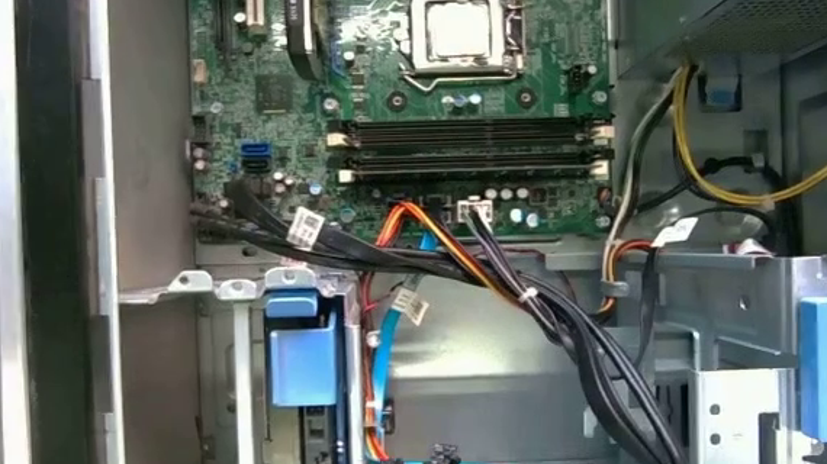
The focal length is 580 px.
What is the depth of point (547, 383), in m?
0.356
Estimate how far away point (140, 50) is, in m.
0.264
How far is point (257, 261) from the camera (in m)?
0.347
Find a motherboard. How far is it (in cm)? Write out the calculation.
Location: (395, 52)
Endpoints: (192, 71), (608, 71)
Size in the image = 608 - 192 = 416 px
True size: about 24.3 cm
Distance = focal length * true size / size in the image = 580 * 24.3 / 416 = 33.9 cm
